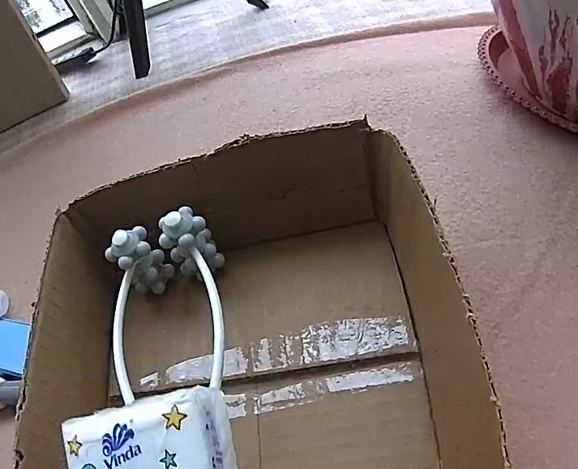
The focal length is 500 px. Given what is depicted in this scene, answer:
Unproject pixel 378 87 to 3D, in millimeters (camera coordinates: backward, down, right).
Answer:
(-351, -109, 68)

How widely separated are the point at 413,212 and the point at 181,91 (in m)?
0.254

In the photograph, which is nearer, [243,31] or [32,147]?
[32,147]

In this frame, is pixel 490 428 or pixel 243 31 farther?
pixel 243 31

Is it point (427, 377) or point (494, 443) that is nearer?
point (494, 443)

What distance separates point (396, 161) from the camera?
221 mm

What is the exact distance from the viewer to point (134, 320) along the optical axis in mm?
254

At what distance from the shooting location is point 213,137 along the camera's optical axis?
34.8 centimetres

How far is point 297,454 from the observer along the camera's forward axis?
0.198 m

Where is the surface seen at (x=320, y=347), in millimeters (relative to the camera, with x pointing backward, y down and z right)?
(-226, 51, 15)

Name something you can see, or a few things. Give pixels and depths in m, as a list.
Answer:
- open cardboard box (469, 334): 0.159 m

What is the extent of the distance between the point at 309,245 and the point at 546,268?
128 millimetres

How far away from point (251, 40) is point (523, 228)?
0.292m

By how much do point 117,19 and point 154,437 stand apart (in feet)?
1.701

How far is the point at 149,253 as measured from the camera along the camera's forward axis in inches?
9.39

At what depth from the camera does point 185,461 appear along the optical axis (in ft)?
0.330

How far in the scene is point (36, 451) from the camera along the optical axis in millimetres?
165

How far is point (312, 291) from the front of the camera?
0.246m
